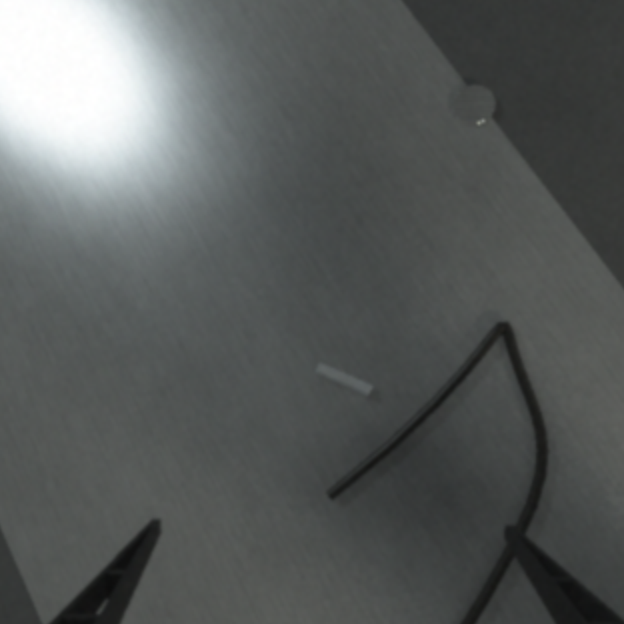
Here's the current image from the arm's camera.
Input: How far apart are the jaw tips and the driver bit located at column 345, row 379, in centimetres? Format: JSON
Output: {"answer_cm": 13.7}
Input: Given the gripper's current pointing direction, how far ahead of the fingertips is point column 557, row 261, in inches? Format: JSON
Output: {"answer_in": 5.5}
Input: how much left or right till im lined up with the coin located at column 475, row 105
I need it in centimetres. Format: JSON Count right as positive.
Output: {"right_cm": 8.7}
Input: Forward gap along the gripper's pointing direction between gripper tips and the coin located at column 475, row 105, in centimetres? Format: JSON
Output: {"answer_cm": 17.1}
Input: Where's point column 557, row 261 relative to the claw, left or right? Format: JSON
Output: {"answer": "right"}
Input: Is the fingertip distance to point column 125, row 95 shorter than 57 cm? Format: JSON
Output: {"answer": true}
